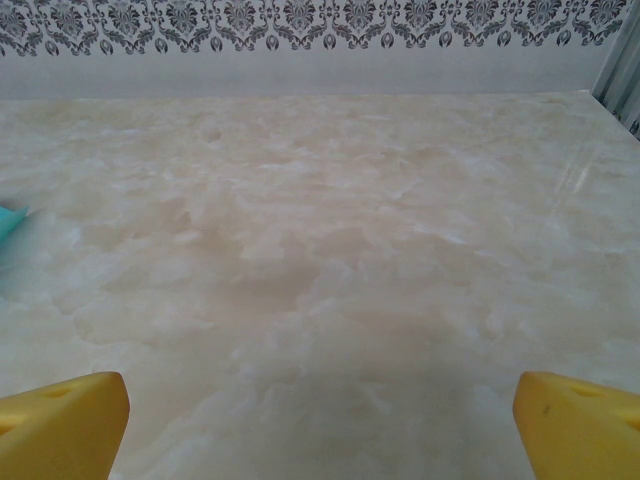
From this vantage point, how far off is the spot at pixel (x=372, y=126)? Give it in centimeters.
The spot at pixel (x=372, y=126) sits about 36.3 centimeters away.
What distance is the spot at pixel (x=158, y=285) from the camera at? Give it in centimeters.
23.6 centimeters or so.
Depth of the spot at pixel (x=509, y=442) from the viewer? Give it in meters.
About 0.168 meters.
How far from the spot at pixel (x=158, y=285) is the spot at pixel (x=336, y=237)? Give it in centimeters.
Around 11.4 centimeters.
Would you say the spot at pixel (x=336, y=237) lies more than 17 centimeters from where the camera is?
Yes
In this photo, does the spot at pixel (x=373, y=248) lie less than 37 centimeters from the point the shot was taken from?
Yes
